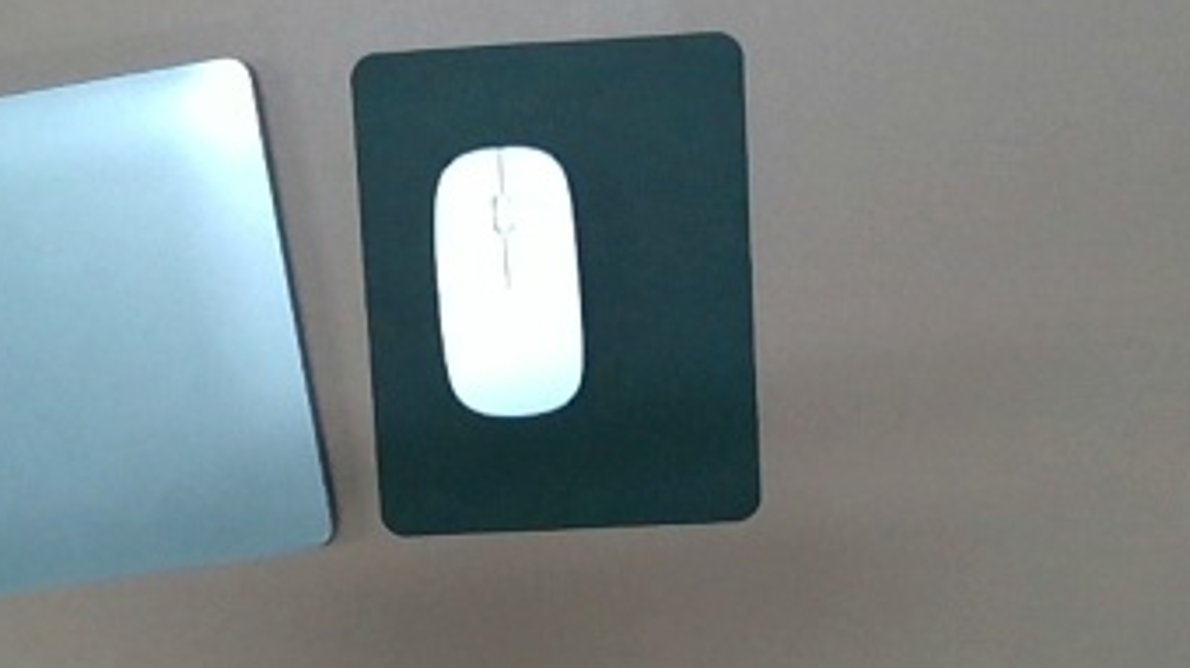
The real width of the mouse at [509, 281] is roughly 6.0 cm.
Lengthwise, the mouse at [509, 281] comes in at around 11.6 cm.
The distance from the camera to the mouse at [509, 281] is 58.0 cm.
